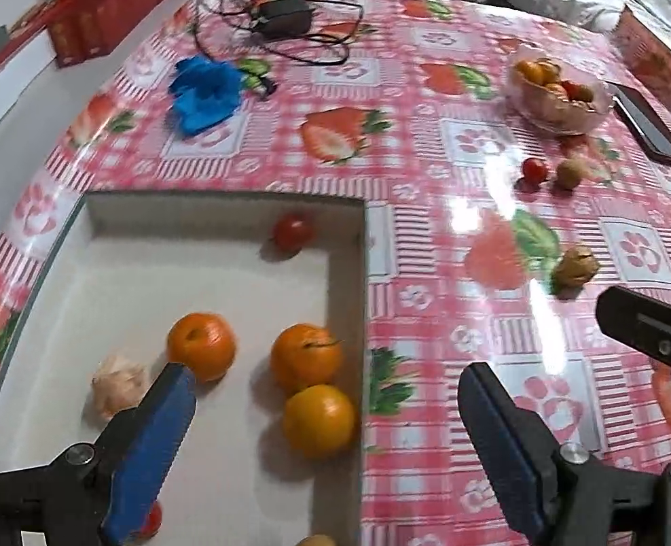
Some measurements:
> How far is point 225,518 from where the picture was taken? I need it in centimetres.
About 17.8 cm from the camera.
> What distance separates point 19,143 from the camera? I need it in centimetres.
Its depth is about 124.5 cm.
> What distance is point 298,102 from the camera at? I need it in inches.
The depth is 15.2 in.
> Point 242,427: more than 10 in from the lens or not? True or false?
False
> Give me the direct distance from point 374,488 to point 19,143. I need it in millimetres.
approx 1762 mm
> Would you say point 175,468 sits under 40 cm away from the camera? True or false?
True
